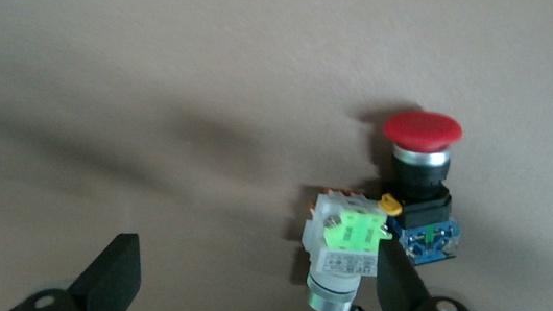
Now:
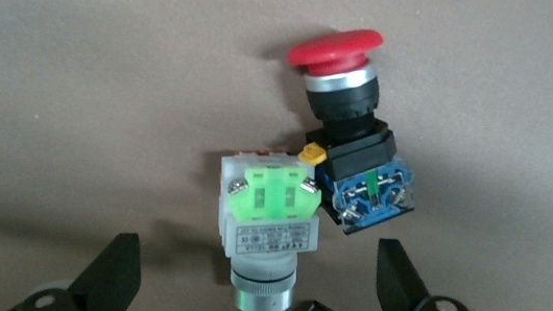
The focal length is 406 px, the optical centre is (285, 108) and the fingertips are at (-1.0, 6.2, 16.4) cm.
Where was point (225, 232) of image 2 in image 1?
[317, 253]
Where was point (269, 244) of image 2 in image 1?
[347, 267]
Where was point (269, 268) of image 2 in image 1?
[342, 283]
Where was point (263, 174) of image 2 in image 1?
[354, 217]
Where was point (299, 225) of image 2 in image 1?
[371, 257]
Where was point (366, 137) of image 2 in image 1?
[433, 200]
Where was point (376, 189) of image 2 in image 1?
[431, 238]
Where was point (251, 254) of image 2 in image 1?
[333, 272]
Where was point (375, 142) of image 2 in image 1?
[438, 205]
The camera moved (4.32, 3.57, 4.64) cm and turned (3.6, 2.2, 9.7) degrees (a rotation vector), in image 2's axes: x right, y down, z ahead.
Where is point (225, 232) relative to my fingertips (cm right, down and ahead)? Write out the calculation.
Same point in image 1: (317, 253)
Lens distortion: small
With the camera's turn undone = (317, 253) rotated by (-3.6, -2.2, -9.7) degrees = (329, 275)
Parallax in x = 329 - 225 = 104 px
Pixels from centre = 329 - 285 = 44 px
Depth = (focal length * move right - pixels from centre * move ahead) / parallax = (406 * 4.32 - 44 * 4.64) / 104 = (1753.92 - 204.16) / 104 = 1549.76 / 104 = 14.9 cm
Right of the camera = (x - centre x) * depth / focal length = (225 - 285) * 14.9 / 406 = -2.2 cm
Down from the camera = (y - centre y) * depth / focal length = (232 - 108) * 14.9 / 406 = 4.6 cm
Offset = (right, down, depth) - fingertips = (-2.2, 4.6, 14.9) - (-1.0, 6.2, 16.4) = (-1.2, -1.6, -1.5) cm
If I closed now, would that point be between the fingertips? no
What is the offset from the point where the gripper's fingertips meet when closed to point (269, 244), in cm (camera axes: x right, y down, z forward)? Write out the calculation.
Same point in image 1: (347, 267)
Lens distortion: small
With the camera's turn undone = (347, 267) rotated by (-3.6, -2.2, -9.7) degrees = (361, 284)
Parallax in x = 361 - 269 = 92 px
Pixels from centre = 361 - 285 = 76 px
Depth = (focal length * move right - pixels from centre * move ahead) / parallax = (406 * 4.32 - 76 * 4.64) / 92 = (1753.92 - 352.64) / 92 = 1401.28 / 92 = 15.2 cm
Right of the camera = (x - centre x) * depth / focal length = (269 - 285) * 15.2 / 406 = -0.6 cm
Down from the camera = (y - centre y) * depth / focal length = (244 - 108) * 15.2 / 406 = 5.1 cm
Offset = (right, down, depth) - fingertips = (-0.6, 5.1, 15.2) - (-1.0, 6.2, 16.4) = (0.4, -1.1, -1.2) cm
If I closed now, would that point be between the fingertips? maybe
